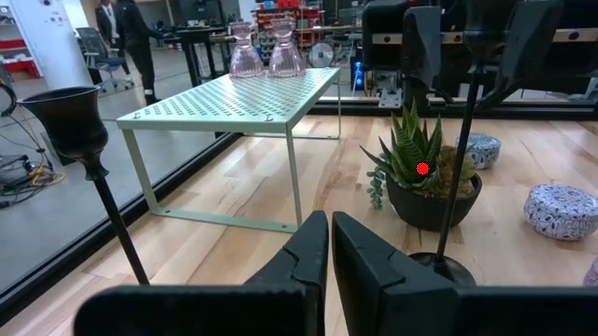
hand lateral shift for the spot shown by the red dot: 12.1 centimeters right
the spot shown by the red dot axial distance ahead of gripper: 21.3 centimeters
